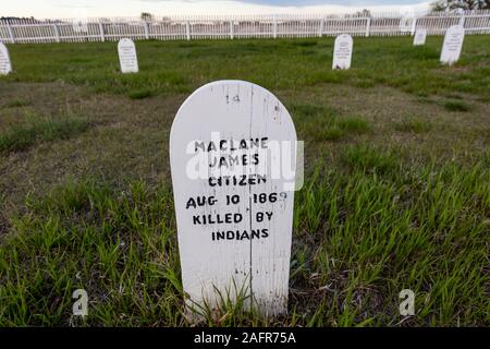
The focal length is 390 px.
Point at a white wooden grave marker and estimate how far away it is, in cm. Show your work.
Position in the image: (233, 196)
Endpoints: (229, 81), (248, 308)
Size in pixels = sqrt((248 - 229)**2 + (308 - 81)**2) = 228 px
Physical size ~ 63.0 cm
Depth = focal length * physical size / size in pixels = 390 * 63.0 / 228 = 107.8 cm
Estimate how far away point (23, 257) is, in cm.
141.3
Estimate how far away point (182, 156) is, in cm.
103.0
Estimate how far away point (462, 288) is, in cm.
126.1
